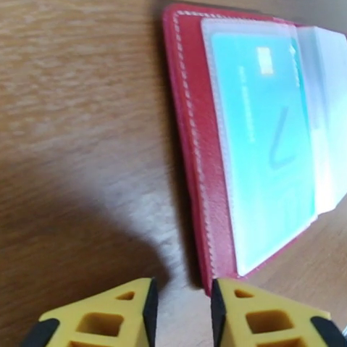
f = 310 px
How far away is the teal card at <259, 124> from the hand's fingertips? Report lengths in mm.
61 mm
Relative to the gripper, how far over to the left or right is the red card holder at <333, 116>? Report lengths in mm.
right: 76 mm
Depth of the red card holder at <333, 116> from the viewer? Report lengths in mm.
151 mm
Measure how far the red card holder at <333, 116> sits above or below the gripper's centerline in the wrist view. Report lengths in mm.
up: 24 mm
